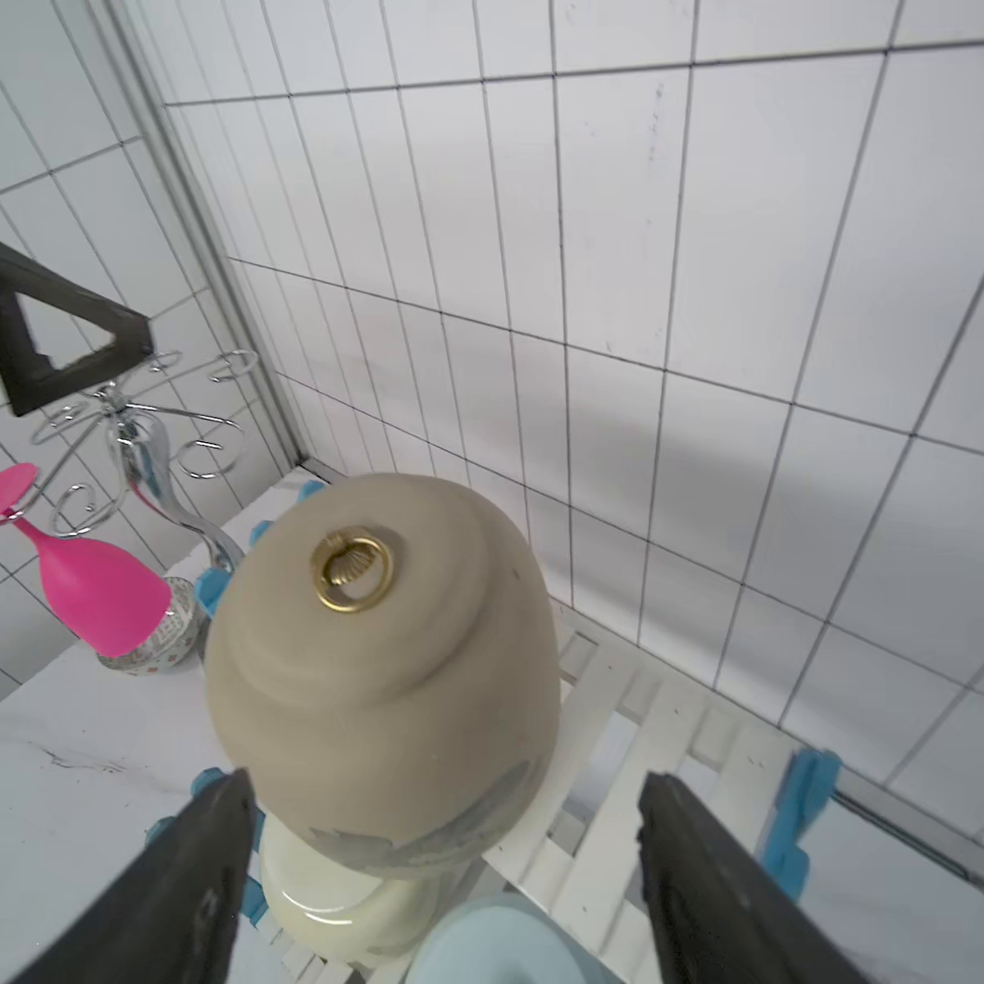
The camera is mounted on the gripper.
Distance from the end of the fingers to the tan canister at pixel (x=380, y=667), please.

It measures 6.6 cm.

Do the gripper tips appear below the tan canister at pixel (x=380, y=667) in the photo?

Yes.

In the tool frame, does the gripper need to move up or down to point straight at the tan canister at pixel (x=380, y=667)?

It's down.

